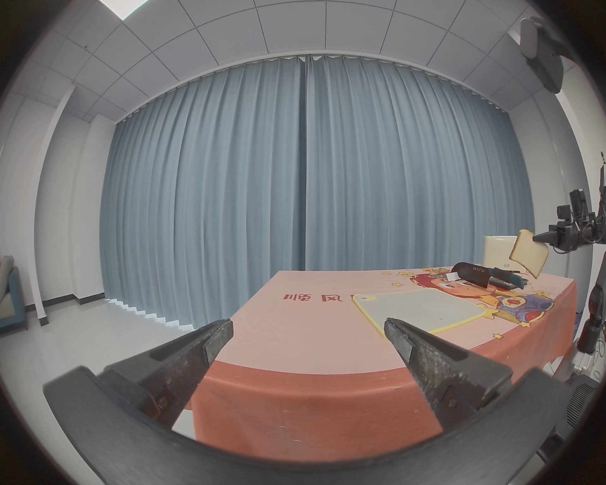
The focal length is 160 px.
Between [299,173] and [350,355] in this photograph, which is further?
[299,173]

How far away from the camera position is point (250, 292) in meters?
1.239

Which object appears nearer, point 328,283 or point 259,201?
point 328,283

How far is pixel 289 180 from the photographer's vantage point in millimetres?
1171

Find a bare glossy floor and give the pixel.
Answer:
(70, 335)

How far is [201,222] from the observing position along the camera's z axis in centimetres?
124.1

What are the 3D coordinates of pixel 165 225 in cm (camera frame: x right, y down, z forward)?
(-132.4, -15.2, 126.4)

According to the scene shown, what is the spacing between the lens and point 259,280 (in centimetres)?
123.0

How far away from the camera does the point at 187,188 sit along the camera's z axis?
1.241 meters

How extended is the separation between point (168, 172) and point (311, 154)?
139.6 cm

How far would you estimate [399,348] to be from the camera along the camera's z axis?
7.6 centimetres

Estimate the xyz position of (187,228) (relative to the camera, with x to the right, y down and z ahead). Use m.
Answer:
(-1.025, -0.121, 1.253)

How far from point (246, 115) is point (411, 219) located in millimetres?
1650

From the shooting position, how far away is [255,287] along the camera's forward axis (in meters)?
1.236

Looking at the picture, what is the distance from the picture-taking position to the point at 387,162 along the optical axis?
1.142 meters

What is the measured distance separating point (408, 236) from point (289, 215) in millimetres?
917

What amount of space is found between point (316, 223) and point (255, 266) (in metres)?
0.558

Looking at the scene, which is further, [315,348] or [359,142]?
[359,142]
